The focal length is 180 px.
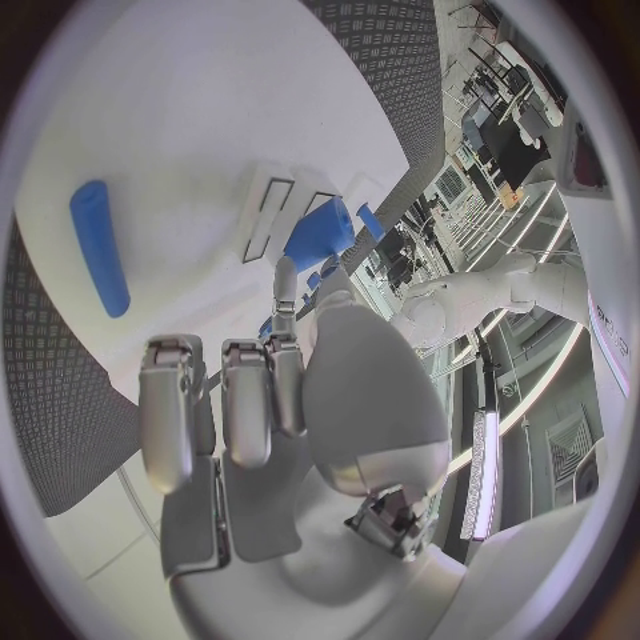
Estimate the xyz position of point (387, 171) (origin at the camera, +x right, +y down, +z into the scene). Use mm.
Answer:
(96, -153, 191)

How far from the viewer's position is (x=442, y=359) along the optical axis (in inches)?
81.61

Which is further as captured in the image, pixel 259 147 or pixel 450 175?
pixel 450 175

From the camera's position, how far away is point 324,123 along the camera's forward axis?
0.276 ft

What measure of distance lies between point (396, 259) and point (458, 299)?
1.385 meters

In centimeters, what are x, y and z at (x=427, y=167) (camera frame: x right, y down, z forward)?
(25.6, -27.4, 30.0)

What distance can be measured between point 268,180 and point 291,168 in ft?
0.092

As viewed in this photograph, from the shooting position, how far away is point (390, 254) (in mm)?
1540

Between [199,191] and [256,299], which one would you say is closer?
[199,191]

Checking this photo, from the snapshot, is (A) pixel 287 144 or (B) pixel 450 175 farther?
(B) pixel 450 175

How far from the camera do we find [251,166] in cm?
7.8

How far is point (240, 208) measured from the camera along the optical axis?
0.095 meters

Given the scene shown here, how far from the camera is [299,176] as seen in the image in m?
0.108

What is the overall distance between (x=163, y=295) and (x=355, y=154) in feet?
0.558

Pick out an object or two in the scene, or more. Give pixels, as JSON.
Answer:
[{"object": "loose blue cylinder", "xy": [100, 248]}]

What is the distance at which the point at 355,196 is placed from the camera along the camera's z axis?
0.619 ft

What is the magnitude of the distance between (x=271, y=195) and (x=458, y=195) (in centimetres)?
272.5

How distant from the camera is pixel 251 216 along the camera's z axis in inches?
3.79
